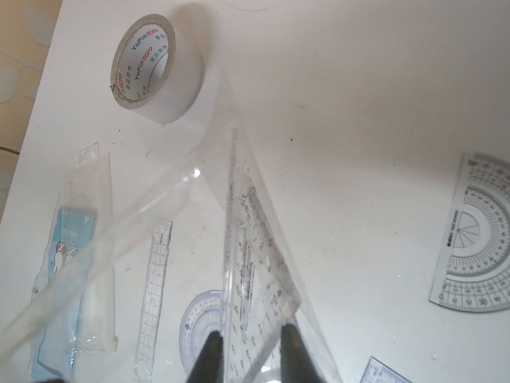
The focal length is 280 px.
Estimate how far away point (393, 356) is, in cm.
19.8
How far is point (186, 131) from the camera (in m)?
0.316
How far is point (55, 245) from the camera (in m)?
0.399
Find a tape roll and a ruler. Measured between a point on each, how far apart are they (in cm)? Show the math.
Tape roll: at (167, 70), depth: about 27.6 cm
Ruler: at (158, 253), depth: about 31.1 cm
Gap across the image: about 17.5 cm
Depth gap = 31.1 - 27.6 = 3.5 cm
Total distance = sqrt(gap across the image^2 + depth gap^2) = sqrt(17.5^2 + 3.5^2) = 17.8 cm
